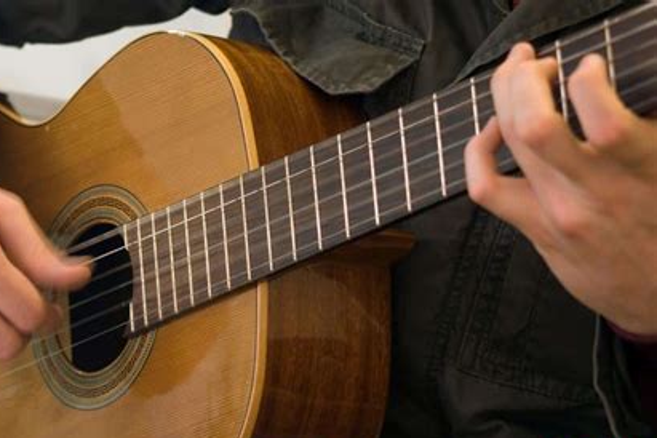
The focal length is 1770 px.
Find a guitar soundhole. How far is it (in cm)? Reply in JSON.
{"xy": [101, 302], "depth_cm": 100.4}
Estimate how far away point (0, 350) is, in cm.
98.0
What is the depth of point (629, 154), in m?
0.746
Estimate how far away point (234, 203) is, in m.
0.932
